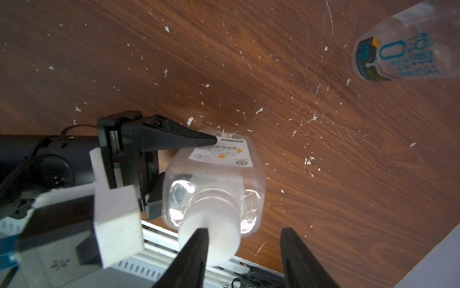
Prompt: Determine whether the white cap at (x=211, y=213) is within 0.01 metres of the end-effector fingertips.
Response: no

